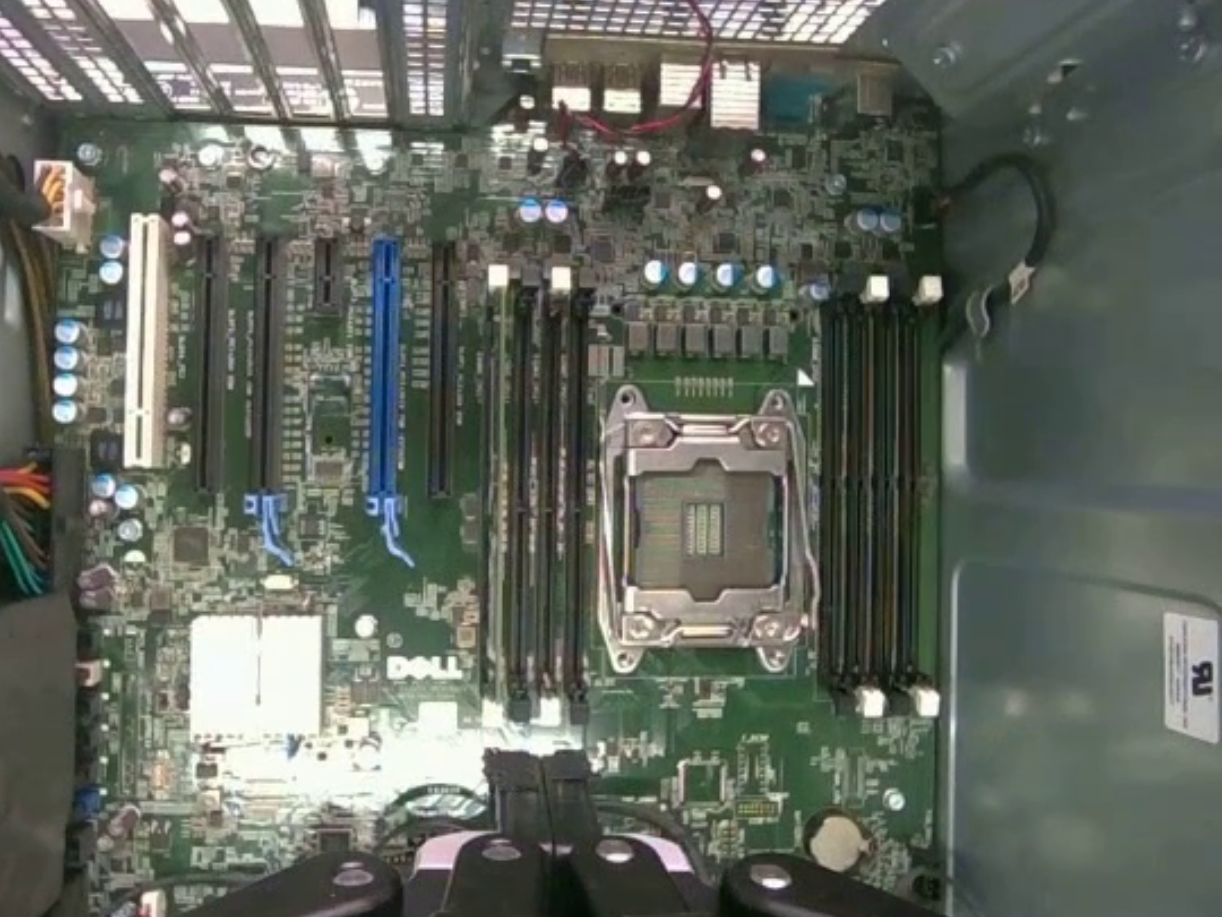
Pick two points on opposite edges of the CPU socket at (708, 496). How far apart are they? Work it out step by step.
Actual span ~ 8.4 cm
Opposite edges: (706, 645), (710, 414)
Span in pixels = sqrt((710 - 706)**2 + (645 - 414)**2) = 231 px
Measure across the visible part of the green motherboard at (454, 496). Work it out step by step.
Actual span ~ 30.5 cm
Opposite edges: (89, 501), (933, 491)
Span in pixels = sqrt((933 - 89)**2 + (501 - 491)**2) = 844 px
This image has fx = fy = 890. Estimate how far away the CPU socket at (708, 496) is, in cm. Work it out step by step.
Distance from the camera = focal length * actual span / span in pixels = 890 * 8.4 / 231 = 32.4 cm
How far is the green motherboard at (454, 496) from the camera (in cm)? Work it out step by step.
Distance from the camera = focal length * actual span / span in pixels = 890 * 30.5 / 844 = 32.2 cm
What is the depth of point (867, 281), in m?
0.318
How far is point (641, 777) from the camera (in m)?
0.325
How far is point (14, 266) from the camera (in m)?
0.299
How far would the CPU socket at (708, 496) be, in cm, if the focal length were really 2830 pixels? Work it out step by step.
Distance from the camera = focal length * actual span / span in pixels = 2830 * 8.4 / 231 = 102.9 cm
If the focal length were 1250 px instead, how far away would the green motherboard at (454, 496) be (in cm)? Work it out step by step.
Distance from the camera = focal length * actual span / span in pixels = 1250 * 30.5 / 844 = 45.2 cm
